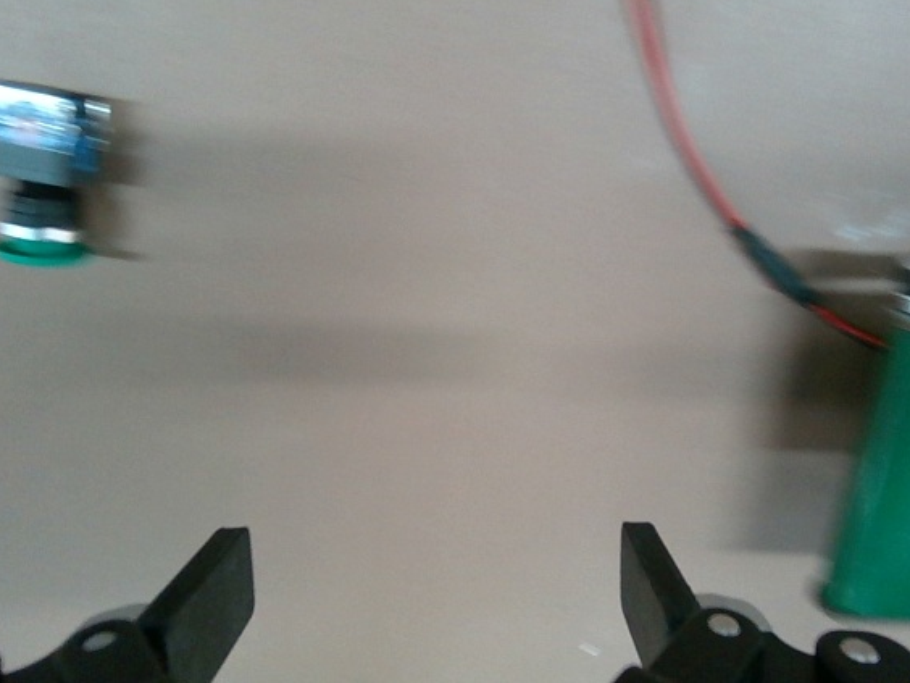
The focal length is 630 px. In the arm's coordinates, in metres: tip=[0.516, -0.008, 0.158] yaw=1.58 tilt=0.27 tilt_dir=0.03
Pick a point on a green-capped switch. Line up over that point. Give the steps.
Green-capped switch: pixel (34, 175)
Where the gripper would land: (456, 310)
Offset right in the image ≈ -0.179 m
Offset up in the image ≈ 0.078 m
Image right, in the arm's axes = (cos(yaw), sin(yaw)) = (cos(1.58), sin(1.58)) = (-0.009, 1.000)
Image up, in the arm's axes = (-sin(yaw), cos(yaw)) = (-1.000, -0.009)
Move = offset right × image right + offset up × image up = -0.179 × (-0.009, 1.000) + 0.078 × (-1.000, -0.009) = (-0.076, -0.180) m
Goal = tip + move = (0.516, -0.008) + (-0.076, -0.180) = (0.440, -0.188) m
Length of the move = √((-0.076)² + (-0.180)²) = 0.195 m
Already lined up (within 0.02 m)? 0.195 ≥ 0.02, so no
